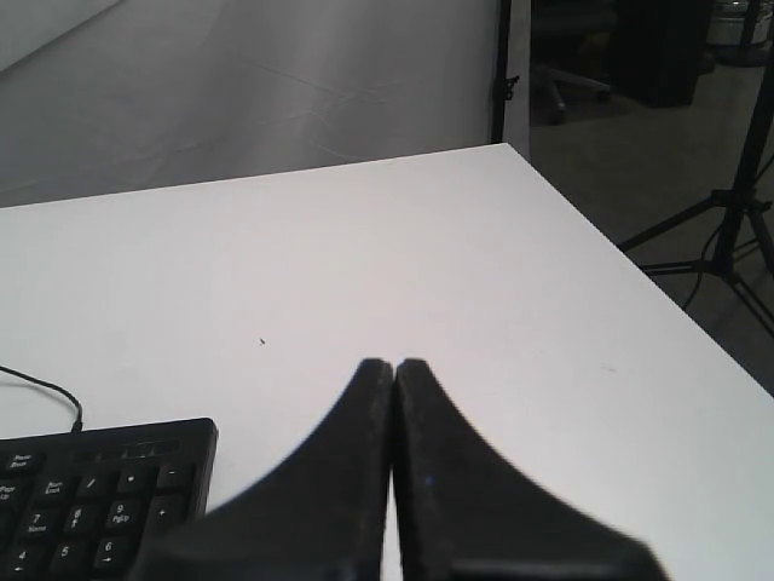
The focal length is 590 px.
What side-to-side motion aligns the claw with the keyboard at (87, 495)? Tell me briefly.
Maybe 5.7 inches left.
How far ahead of the fingertips is the keyboard at (87, 495), measured along the gripper's pointing direction? Tell me briefly.
The keyboard at (87, 495) is 5.3 inches ahead.
How big a vertical shift, in the gripper frame, aims the gripper at the keyboard at (87, 495)? Tell me briefly.
It's 5.2 inches down.
